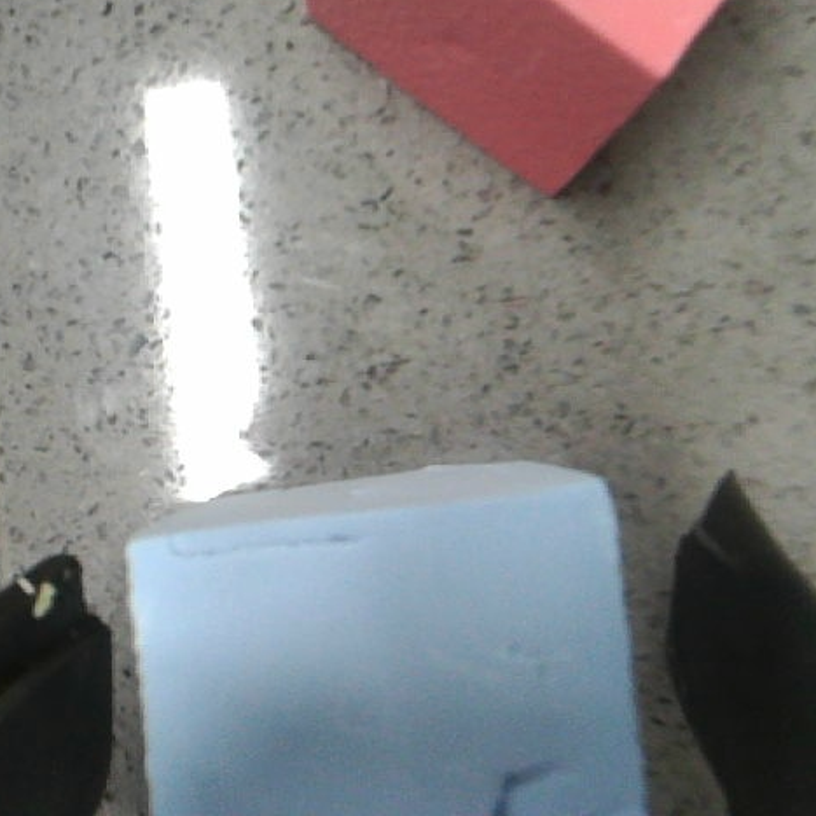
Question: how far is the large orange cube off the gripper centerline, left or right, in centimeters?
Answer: right by 2.1

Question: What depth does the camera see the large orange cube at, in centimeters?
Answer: 12.5

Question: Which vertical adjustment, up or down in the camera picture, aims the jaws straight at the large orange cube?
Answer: up

